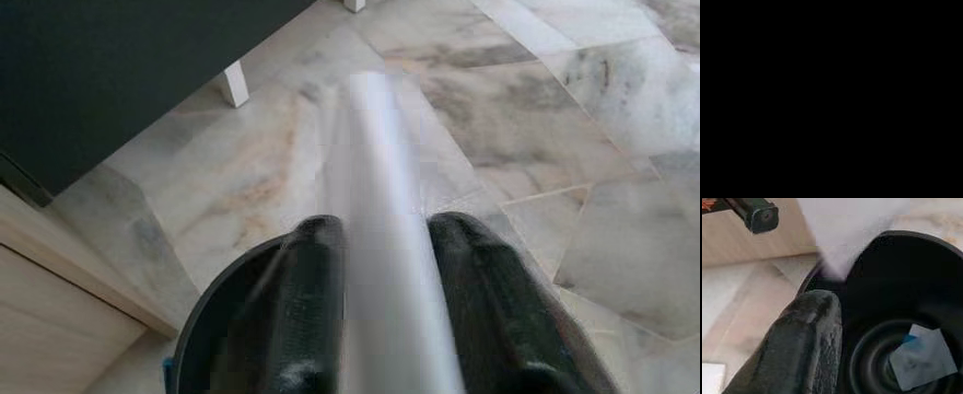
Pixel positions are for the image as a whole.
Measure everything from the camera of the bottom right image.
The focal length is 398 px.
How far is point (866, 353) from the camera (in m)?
0.808
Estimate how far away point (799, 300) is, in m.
0.088
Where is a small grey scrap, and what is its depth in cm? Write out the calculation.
Position in the image: (924, 357)
Edge pixels: (893, 370), (948, 349)
Apparent size = √((948 - 893)² + (370 - 349)²) = 59 px
True size ≈ 11.6 cm
Depth = focal length × true size / apparent size = 398 × 11.6 / 59 = 78.3 cm
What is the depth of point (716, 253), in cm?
82.9
